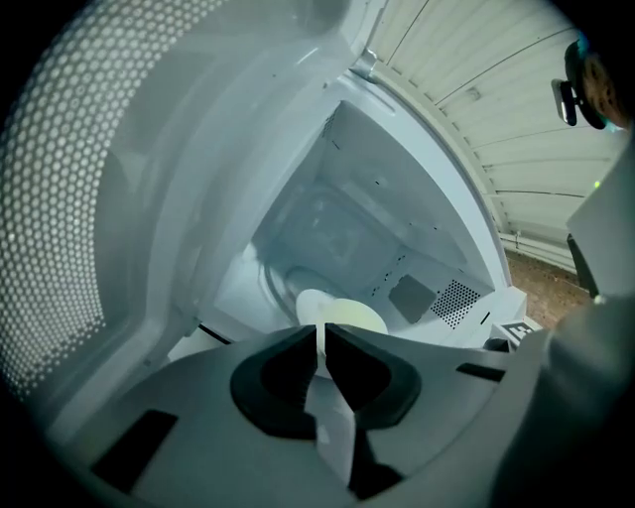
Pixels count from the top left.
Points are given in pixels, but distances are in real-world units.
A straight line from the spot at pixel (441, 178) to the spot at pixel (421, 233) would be 7.3 inches long.
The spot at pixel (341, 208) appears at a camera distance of 12.9 inches.
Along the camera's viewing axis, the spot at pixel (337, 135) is 4.4 inches out.
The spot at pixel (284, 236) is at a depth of 13.0 inches.
